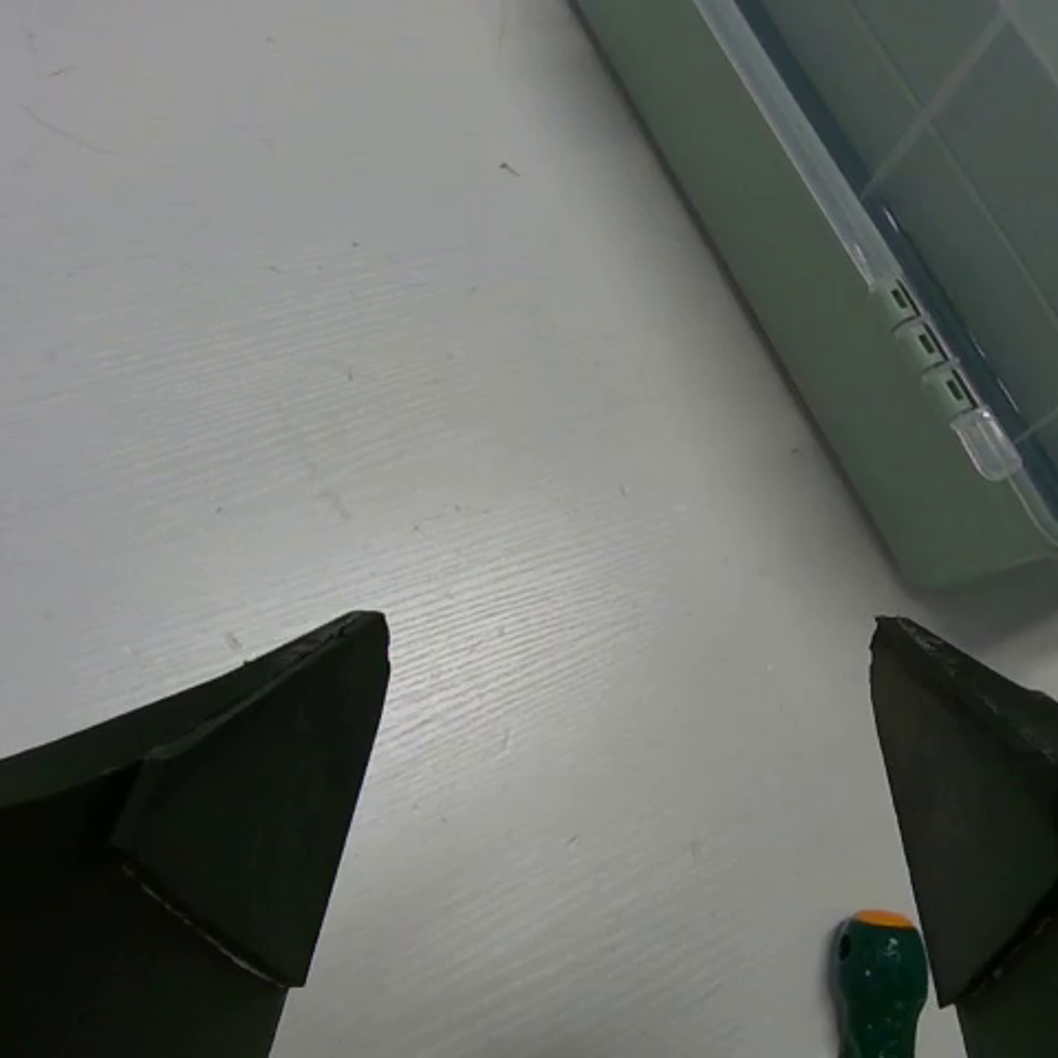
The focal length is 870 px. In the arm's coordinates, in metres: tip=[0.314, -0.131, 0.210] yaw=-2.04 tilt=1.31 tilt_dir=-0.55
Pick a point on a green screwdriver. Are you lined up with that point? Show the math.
Green screwdriver: pixel (880, 953)
Where the gripper would land if it went straight down: (486, 786)
Error right in the picture ≈ 0.145 m
Error up in the picture ≈ -0.056 m
Picture right, in the arm's axes = (cos(yaw), sin(yaw)) = (cos(-2.04), sin(-2.04)) = (-0.452, -0.892)
Picture up, in the arm's axes = (-sin(yaw), cos(yaw)) = (0.892, -0.452)
Move = error right × picture right + error up × picture up = 0.145 × (-0.452, -0.892) + (-0.056) × (0.892, -0.452) = (-0.115, -0.104) m
Goal = tip + move = (0.314, -0.131) + (-0.115, -0.104) = (0.199, -0.235) m
Distance to move = √((-0.115)² + (-0.104)²) = 0.155 m
Lined up (within 0.02 m)? 0.155 ≥ 0.02, so no
